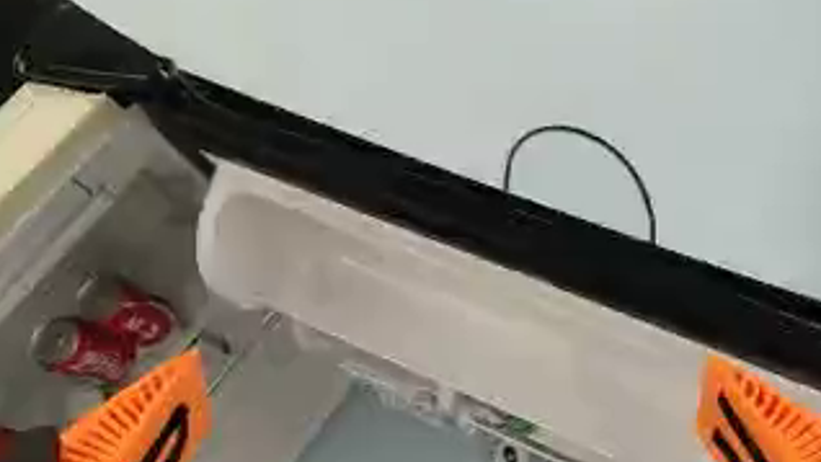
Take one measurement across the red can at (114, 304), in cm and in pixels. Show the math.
Physical size ≈ 10.6 cm
Opposite edges: (81, 288), (171, 331)
Size in the image = sqrt((171 - 81)^2 + (331 - 288)^2) = 100 px
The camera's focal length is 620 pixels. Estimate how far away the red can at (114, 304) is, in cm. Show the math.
Distance = focal length * physical size / size in the image = 620 * 10.6 / 100 = 65.7 cm
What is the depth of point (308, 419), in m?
1.026
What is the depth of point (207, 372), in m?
0.826
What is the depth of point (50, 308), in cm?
63.3
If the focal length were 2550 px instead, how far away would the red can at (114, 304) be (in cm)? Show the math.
Distance = focal length * physical size / size in the image = 2550 * 10.6 / 100 = 270.3 cm
